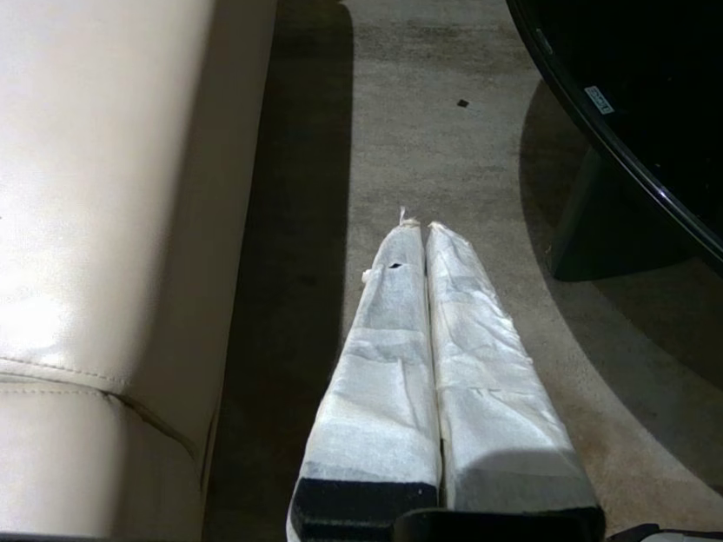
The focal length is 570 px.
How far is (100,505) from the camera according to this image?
0.270m

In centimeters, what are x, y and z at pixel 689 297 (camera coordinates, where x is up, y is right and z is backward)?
(-3.8, 47.3, -80.6)

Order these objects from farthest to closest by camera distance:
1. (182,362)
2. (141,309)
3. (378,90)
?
(378,90) → (182,362) → (141,309)

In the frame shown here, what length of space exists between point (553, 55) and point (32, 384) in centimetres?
39.3

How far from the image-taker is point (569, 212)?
2.192 ft

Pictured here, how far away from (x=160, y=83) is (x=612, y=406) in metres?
0.646

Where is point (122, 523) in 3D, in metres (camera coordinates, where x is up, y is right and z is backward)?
(-0.128, -0.121, -0.285)

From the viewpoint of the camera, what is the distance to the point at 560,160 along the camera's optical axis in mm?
923

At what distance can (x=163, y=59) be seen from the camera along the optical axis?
39.0 cm

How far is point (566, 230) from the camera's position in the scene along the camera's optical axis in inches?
27.30

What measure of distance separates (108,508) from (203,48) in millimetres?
313

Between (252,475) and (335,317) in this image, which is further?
(335,317)

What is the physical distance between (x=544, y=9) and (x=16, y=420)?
1.447 feet

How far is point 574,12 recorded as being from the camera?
0.431 metres

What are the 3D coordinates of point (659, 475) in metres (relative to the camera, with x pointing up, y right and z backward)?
(-0.250, 0.363, -0.682)

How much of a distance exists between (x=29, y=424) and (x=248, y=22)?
0.463 m

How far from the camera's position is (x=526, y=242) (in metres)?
0.841

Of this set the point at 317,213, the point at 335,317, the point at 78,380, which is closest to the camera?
the point at 78,380

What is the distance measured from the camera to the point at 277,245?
819mm

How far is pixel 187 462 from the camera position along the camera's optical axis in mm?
431

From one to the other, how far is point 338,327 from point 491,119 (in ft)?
1.528

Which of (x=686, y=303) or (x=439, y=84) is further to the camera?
(x=439, y=84)

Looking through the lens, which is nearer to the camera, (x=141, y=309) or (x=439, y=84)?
(x=141, y=309)
